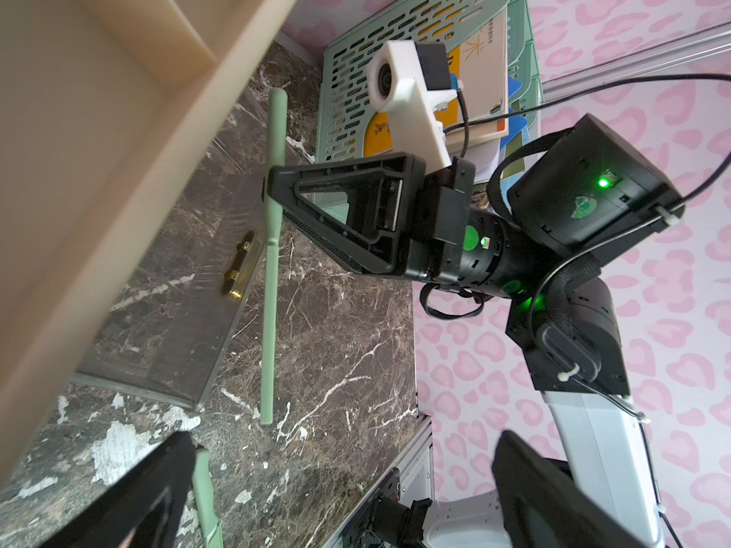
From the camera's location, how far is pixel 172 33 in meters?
0.064

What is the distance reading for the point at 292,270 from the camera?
1.404ft

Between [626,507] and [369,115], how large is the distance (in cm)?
46.3

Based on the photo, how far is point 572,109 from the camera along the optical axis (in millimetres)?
677

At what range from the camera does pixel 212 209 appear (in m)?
0.326

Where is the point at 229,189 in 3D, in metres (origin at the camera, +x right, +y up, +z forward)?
(-0.158, 0.091, 0.344)

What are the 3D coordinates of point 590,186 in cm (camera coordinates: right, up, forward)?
(12.6, 4.6, 18.2)

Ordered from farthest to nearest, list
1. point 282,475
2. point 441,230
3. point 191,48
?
1. point 282,475
2. point 441,230
3. point 191,48

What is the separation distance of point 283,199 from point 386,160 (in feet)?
0.197

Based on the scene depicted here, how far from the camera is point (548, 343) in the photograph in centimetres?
21.8

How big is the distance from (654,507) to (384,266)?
307mm

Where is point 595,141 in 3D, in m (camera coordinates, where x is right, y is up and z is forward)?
(0.127, 0.069, 0.180)

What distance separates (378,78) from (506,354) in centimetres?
73.3

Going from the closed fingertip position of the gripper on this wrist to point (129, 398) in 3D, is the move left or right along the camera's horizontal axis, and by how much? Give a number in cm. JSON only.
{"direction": "left", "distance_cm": 20.4}

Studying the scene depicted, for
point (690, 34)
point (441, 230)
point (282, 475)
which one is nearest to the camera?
point (441, 230)

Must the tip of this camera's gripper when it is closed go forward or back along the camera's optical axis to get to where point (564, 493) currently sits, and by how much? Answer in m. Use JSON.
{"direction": "back", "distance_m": 0.023}

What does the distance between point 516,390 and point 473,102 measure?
0.663 m

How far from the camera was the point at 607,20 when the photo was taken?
1.690 ft

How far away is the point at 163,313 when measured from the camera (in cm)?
28.4

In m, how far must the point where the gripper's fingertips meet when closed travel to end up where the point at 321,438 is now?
0.433

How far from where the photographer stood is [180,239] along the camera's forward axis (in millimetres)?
298

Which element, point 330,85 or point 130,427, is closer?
point 130,427

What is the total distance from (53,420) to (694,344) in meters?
0.930

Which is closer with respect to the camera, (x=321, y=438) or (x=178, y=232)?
(x=178, y=232)

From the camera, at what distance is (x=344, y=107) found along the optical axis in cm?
45.2

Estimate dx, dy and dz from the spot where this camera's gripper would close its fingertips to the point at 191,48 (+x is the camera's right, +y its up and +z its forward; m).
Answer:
(-0.032, 0.098, -0.029)

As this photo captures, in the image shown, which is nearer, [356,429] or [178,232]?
[178,232]
